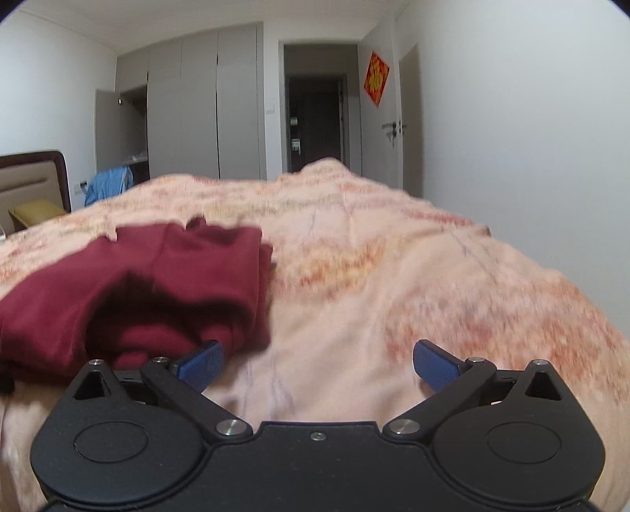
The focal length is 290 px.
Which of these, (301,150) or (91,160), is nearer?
(91,160)

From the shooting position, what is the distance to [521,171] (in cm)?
127.1

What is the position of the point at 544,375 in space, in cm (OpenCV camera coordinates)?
(7.1, 3.3, 6.8)

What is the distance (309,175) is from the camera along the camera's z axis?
119.7cm

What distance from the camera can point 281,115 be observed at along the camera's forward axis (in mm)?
2704

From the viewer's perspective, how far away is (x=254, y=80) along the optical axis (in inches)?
99.62

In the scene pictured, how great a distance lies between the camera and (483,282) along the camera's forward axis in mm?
234

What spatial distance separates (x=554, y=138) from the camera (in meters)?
0.957

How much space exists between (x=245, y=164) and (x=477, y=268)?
9.659 feet

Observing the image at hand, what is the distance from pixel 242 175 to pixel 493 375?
10.147 feet

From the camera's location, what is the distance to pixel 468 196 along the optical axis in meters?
1.852

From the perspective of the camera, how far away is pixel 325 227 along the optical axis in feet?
1.410

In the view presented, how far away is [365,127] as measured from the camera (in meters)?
2.701

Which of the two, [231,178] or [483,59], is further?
[231,178]

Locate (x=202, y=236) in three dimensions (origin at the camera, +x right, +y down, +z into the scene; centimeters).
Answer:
(-12.0, -3.5, 28.9)

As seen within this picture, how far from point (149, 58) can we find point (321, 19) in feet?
6.500

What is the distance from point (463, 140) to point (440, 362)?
7.120 feet

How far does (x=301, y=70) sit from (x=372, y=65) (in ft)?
5.789

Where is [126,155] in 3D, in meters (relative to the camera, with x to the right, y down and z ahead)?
(-2.318, -1.394, 2.811)

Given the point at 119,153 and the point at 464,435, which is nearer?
the point at 464,435

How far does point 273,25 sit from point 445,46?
5.982 ft

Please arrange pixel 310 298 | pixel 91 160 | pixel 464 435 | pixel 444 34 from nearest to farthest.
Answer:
pixel 464 435, pixel 310 298, pixel 444 34, pixel 91 160

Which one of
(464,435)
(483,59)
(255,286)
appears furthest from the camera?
(483,59)
